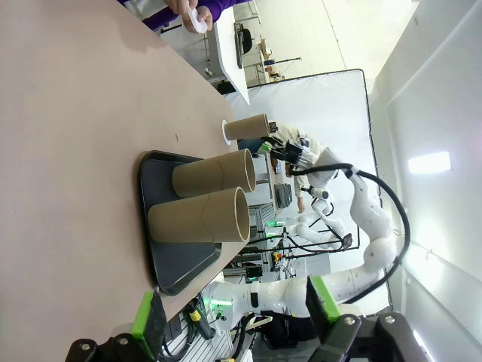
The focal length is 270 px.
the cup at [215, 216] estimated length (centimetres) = 16.5
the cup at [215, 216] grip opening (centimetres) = 7.1
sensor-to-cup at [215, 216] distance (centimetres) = 38.4
